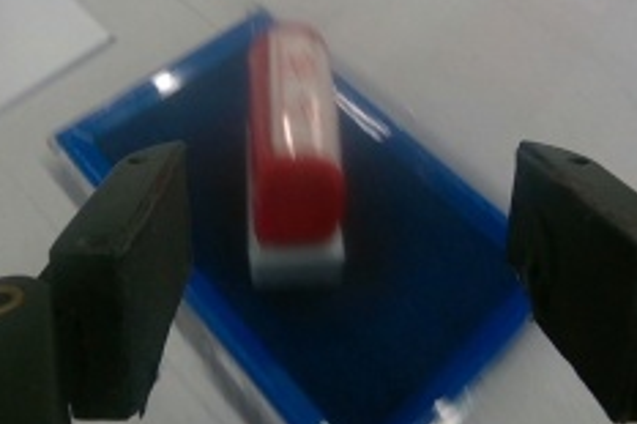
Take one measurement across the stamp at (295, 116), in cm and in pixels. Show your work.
Real span ≈ 6.7 cm
Endpoints: (295, 23), (295, 285)
Span in pixels = 285 − 23 = 262 px
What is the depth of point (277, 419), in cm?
14.3
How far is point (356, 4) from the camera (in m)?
0.238
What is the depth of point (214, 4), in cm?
23.7
